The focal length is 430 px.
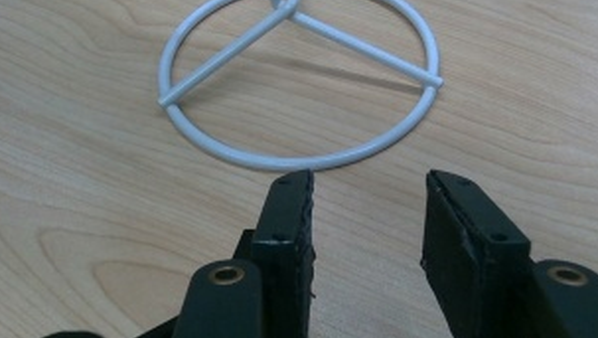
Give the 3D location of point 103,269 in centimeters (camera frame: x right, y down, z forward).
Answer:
(-6.9, 3.6, 15.7)

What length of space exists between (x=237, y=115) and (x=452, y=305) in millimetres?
136

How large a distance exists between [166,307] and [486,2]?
22.1cm

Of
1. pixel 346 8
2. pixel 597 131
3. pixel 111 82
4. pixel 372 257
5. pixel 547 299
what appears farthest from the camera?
pixel 346 8

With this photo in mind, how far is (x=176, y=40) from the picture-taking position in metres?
0.23

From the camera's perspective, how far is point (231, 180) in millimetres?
175

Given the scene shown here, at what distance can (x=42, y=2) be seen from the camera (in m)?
0.26

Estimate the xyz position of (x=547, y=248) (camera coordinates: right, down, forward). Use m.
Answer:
(0.089, 0.028, 0.146)

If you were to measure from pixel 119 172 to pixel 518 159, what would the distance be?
0.16 meters

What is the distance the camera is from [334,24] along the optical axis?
22.9 centimetres

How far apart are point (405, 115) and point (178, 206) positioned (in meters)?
0.10

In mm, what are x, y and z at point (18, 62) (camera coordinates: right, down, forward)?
(-141, -54, 229)

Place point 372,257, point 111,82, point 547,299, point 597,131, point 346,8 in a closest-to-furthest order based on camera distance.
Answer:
point 547,299 < point 372,257 < point 597,131 < point 111,82 < point 346,8

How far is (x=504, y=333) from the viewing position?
73 millimetres

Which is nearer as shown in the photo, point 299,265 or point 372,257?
point 299,265

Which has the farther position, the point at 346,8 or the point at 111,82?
the point at 346,8

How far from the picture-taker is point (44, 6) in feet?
0.84

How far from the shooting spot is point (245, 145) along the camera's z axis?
18.5 centimetres

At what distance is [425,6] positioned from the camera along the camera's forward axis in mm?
233

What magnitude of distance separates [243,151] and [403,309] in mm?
90

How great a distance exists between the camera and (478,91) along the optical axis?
19.3 cm

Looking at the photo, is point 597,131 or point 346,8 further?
point 346,8
